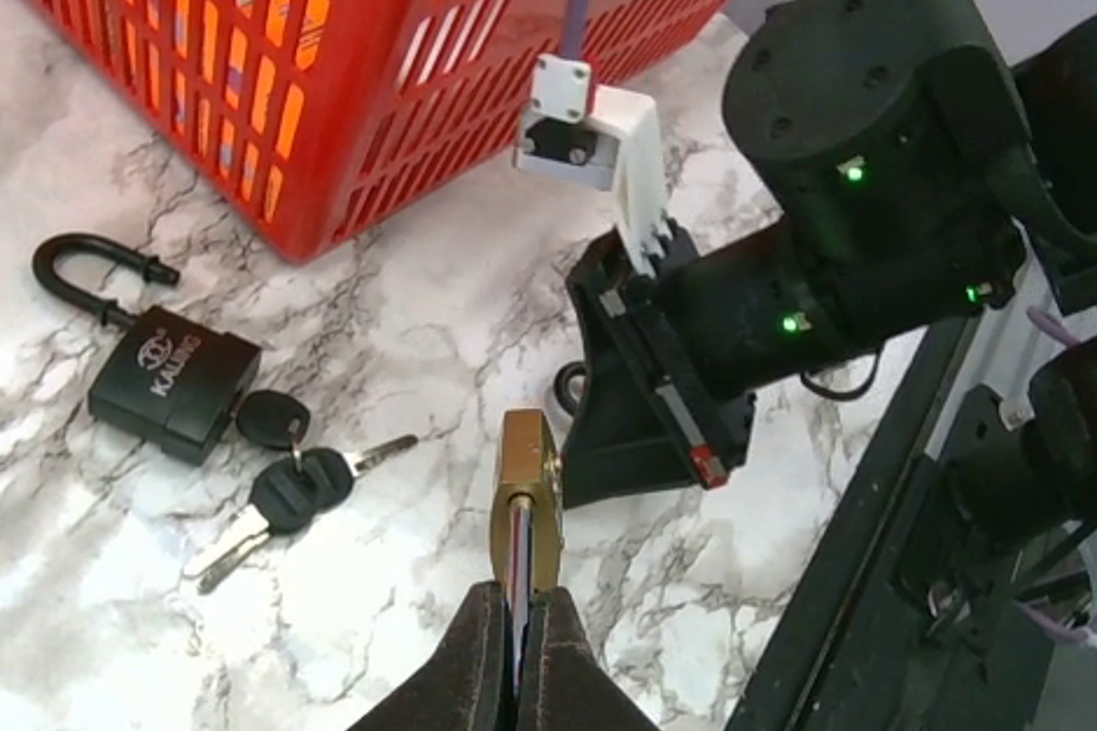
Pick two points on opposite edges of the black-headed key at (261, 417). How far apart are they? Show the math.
Real size ≈ 2.9 cm
Opposite edges: (236, 411), (306, 429)
Size in the image = sqrt((306 - 236)^2 + (429 - 411)^2) = 72 px
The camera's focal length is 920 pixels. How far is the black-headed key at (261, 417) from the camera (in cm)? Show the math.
Distance from the camera = focal length * real size / size in the image = 920 * 2.9 / 72 = 37.1 cm
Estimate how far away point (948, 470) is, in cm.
56.4
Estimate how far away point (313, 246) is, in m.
0.415
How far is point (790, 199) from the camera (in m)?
0.267
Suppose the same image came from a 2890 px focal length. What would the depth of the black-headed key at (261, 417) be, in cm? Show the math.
Distance from the camera = focal length * real size / size in the image = 2890 * 2.9 / 72 = 116.4 cm
